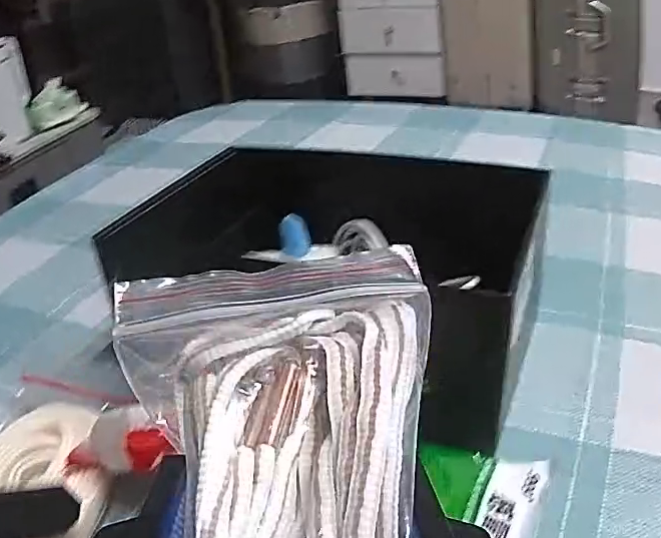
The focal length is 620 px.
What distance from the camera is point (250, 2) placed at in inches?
93.09

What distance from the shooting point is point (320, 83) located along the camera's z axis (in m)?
2.206

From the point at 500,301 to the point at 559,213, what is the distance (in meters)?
0.241

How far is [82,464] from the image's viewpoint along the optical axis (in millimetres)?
207

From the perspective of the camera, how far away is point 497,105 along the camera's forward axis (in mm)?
1932

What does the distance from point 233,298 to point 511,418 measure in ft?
0.504

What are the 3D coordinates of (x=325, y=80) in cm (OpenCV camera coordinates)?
(-1.0, -69.9, 221.1)

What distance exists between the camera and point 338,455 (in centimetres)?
10.7

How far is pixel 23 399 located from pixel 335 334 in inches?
8.64

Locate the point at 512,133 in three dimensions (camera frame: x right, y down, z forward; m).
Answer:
(0.173, -0.130, 0.561)

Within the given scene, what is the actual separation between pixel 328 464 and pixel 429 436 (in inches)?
5.16

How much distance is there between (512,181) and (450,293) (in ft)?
0.366

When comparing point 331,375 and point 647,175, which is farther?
point 647,175

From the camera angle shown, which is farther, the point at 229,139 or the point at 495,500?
the point at 229,139

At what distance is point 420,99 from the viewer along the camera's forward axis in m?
2.041

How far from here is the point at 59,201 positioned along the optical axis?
51.6 centimetres

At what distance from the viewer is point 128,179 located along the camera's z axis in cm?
53.8

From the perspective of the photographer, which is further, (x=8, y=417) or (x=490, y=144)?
(x=490, y=144)

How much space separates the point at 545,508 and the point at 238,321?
0.139 meters

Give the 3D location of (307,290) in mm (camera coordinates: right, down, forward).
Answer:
(-5, 5, 136)

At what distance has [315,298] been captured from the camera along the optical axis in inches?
5.27

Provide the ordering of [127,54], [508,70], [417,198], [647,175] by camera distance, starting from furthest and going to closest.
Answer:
1. [127,54]
2. [508,70]
3. [647,175]
4. [417,198]

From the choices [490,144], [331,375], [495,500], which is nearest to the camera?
[331,375]
